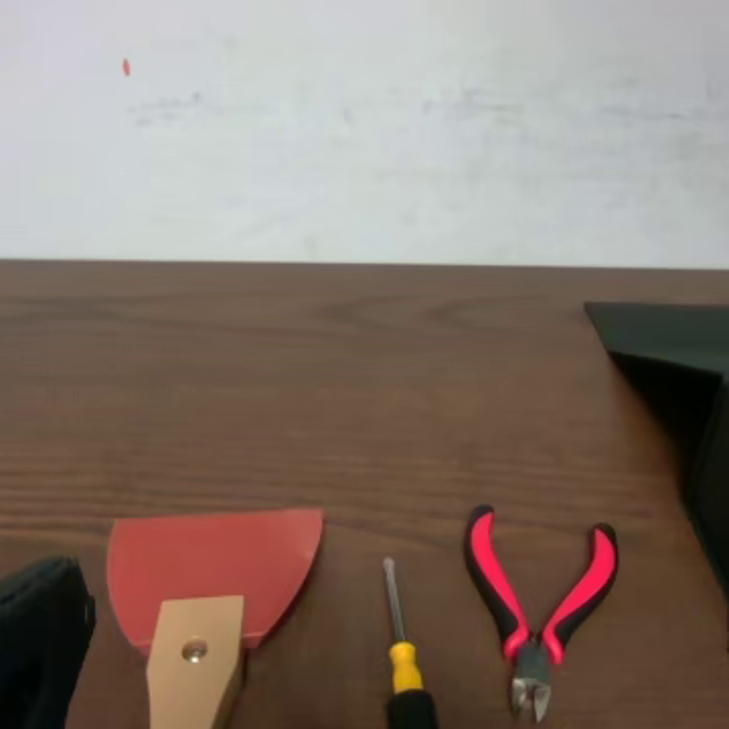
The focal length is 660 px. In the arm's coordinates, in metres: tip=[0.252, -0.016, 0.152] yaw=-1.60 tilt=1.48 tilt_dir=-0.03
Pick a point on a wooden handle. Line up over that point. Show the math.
Wooden handle: pixel (195, 655)
Going straight down, the gripper lands: below the picture
Offset right in the picture ≈ -0.082 m
Offset up in the picture ≈ 0.097 m
Picture right, in the arm's axes = (cos(yaw), sin(yaw)) = (cos(-1.60), sin(-1.60)) = (-0.029, -1.000)
Picture up, in the arm's axes = (-sin(yaw), cos(yaw)) = (1.000, -0.029)
Move = offset right · picture right + offset up · picture up = -0.082 · (-0.029, -1.000) + 0.097 · (1.000, -0.029) = (0.099, 0.079) m
New position = tip + move = (0.252, -0.016) + (0.099, 0.079) = (0.351, 0.063) m
Distance to move = √(0.099² + 0.079²) = 0.127 m
Lined up already (within 0.02 m)? 0.127 ≥ 0.02, so no
